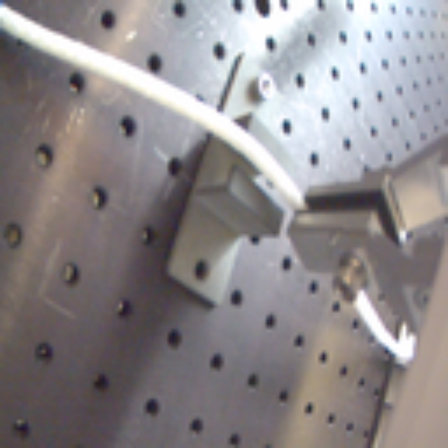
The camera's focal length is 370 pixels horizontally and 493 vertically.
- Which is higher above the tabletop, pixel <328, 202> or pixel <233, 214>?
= pixel <328, 202>
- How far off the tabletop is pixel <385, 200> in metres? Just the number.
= 0.079
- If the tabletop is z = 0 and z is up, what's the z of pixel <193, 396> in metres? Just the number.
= 0.000
